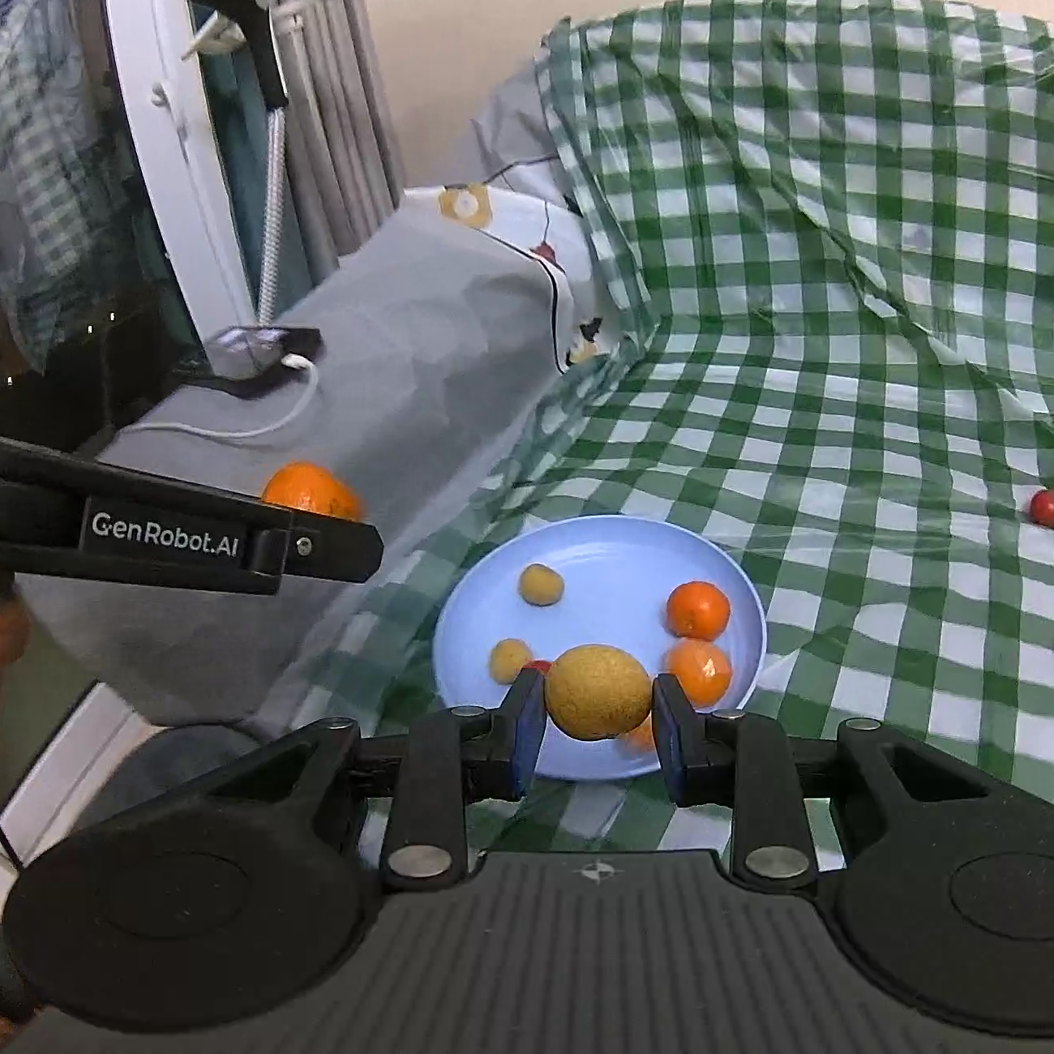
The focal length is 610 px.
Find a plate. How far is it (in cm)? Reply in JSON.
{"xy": [620, 565], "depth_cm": 41.3}
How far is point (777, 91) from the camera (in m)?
0.488
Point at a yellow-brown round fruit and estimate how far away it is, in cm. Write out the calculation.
Pixel: (597, 689)
Edges: (597, 644), (597, 739)
Size in the image = 739 - 644 = 95 px
True size ≈ 2.1 cm
Depth = focal length · true size / size in the image = 610 · 2.1 / 95 = 13.5 cm
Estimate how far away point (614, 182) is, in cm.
58.2
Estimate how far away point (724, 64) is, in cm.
49.4
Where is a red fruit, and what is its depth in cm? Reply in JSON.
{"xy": [1048, 507], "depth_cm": 38.3}
